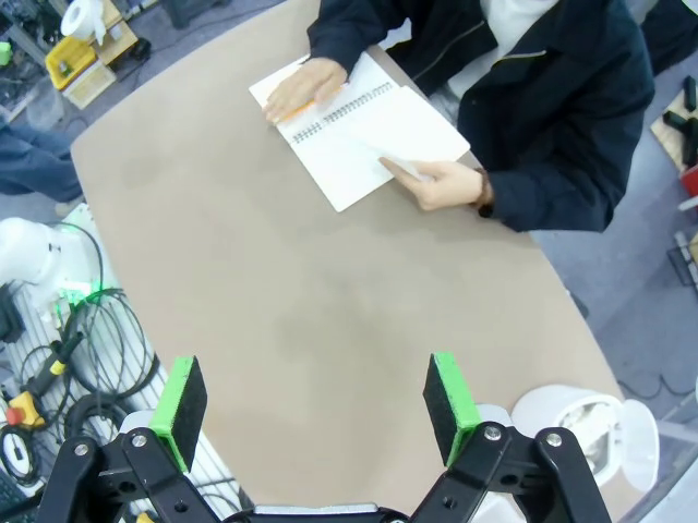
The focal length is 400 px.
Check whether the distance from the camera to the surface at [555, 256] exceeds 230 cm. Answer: Nope.
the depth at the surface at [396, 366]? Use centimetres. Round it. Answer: 56 cm.
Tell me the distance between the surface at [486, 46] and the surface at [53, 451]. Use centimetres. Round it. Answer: 121 cm.
